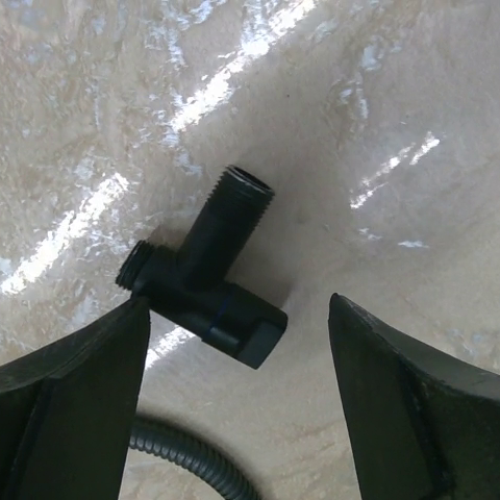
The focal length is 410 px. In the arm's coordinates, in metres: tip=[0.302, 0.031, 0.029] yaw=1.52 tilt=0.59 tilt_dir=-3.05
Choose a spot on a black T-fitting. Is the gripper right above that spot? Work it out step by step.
Black T-fitting: pixel (198, 275)
Spot straight below the gripper: (240, 299)
Offset right in the image ≈ -0.015 m
Offset up in the image ≈ 0.010 m
Image right, in the arm's axes = (cos(yaw), sin(yaw)) = (cos(1.52), sin(1.52)) = (0.051, 0.999)
Image up, in the arm's axes = (-sin(yaw), cos(yaw)) = (-0.999, 0.051)
Move = offset right × image right + offset up × image up = -0.015 × (0.051, 0.999) + 0.010 × (-0.999, 0.051) = (-0.011, -0.014) m
Goal = tip + move = (0.302, 0.031) + (-0.011, -0.014) = (0.291, 0.017) m
Length of the move = √((-0.011)² + (-0.014)²) = 0.018 m
Lined up (within 0.02 m)? 0.018 < 0.02, so yes
